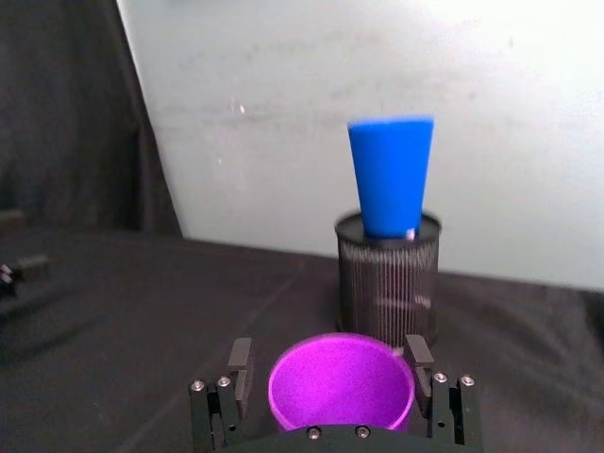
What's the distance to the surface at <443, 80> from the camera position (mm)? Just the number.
587
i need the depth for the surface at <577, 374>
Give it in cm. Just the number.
25.7
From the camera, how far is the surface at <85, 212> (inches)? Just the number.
31.2
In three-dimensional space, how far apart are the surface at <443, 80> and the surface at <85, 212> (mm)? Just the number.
746
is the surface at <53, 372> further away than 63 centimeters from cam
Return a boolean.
false
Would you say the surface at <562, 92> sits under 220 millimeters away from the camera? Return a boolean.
false
